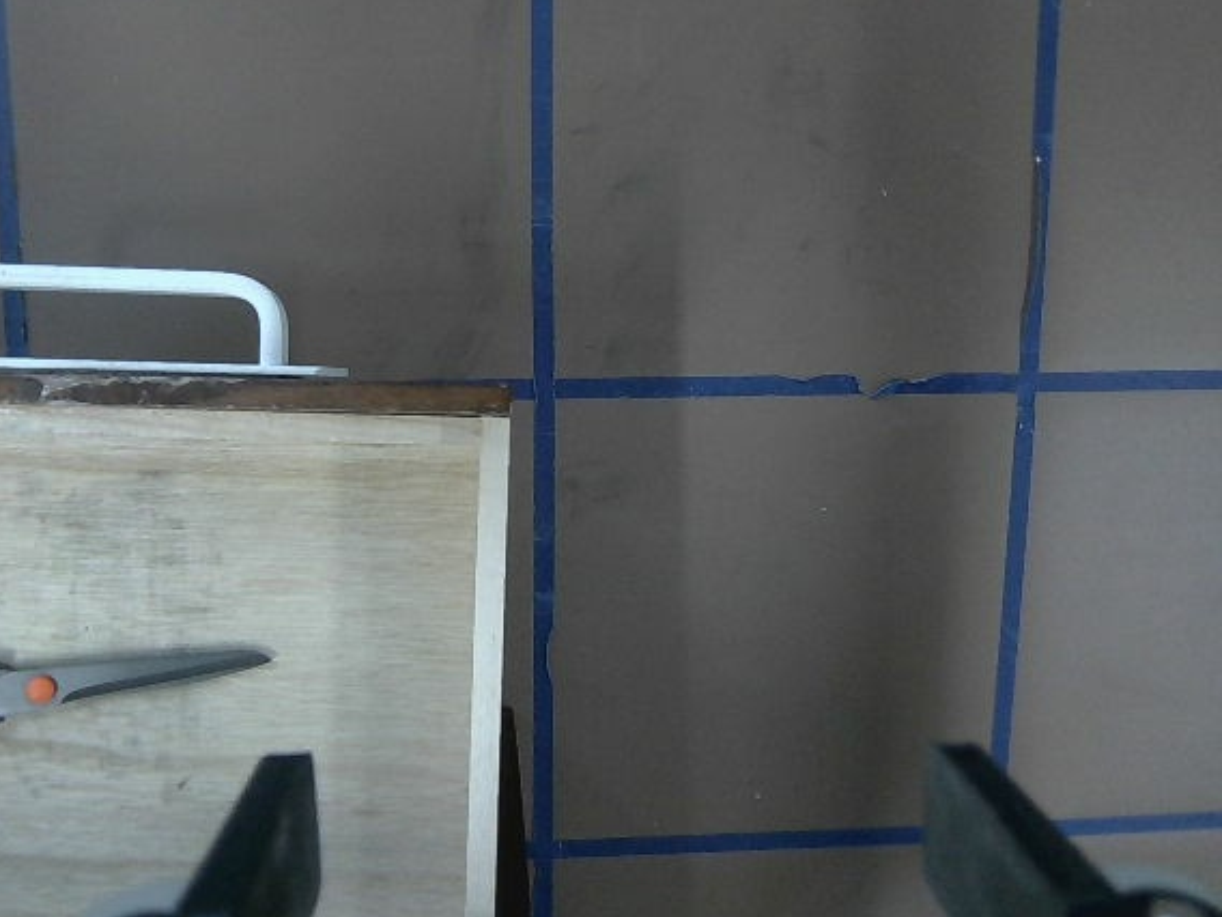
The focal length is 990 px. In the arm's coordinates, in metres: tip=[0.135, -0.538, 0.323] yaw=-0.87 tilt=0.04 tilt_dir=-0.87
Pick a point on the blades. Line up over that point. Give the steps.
Blades: at (18, 687)
Where the gripper would land: (535, 461)
Gap right in the image ≈ -0.190 m
Gap up in the image ≈ -0.057 m
Image right, in the arm's axes = (cos(yaw), sin(yaw)) = (cos(-0.87), sin(-0.87)) = (0.645, -0.764)
Image up, in the arm's axes = (-sin(yaw), cos(yaw)) = (0.764, 0.645)
Move = gap right * image right + gap up * image up = -0.190 * (0.645, -0.764) + (-0.057) * (0.764, 0.645) = (-0.166, 0.108) m
New position = tip + move = (0.135, -0.538) + (-0.166, 0.108) = (-0.031, -0.430) m
Length of the move = sqrt((-0.166)^2 + 0.108^2) = 0.198 m
Lined up to begin with (within 0.02 m)? 0.198 >= 0.02, so no
